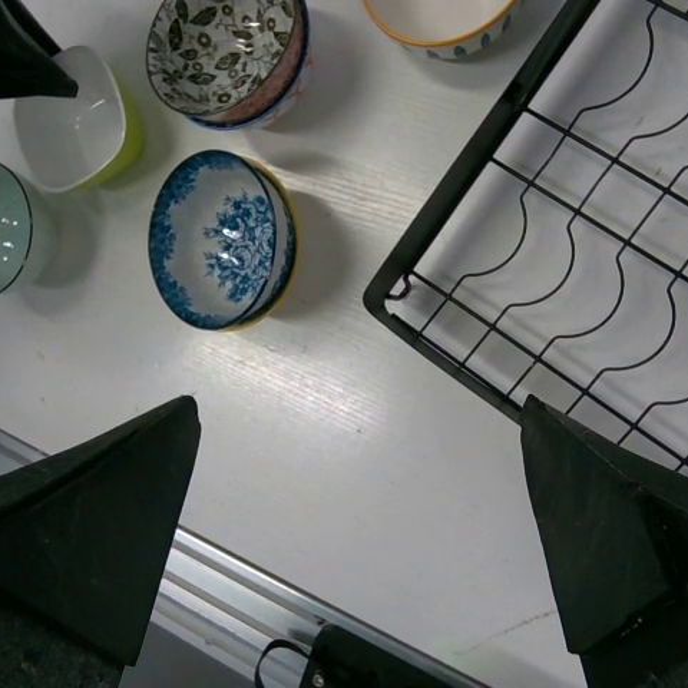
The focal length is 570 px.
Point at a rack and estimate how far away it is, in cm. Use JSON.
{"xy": [612, 258], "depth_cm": 35.1}
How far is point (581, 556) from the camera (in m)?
0.104
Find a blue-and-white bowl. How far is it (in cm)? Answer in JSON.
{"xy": [217, 215], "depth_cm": 42.0}
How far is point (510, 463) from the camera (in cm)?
38.9
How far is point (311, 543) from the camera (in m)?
0.436
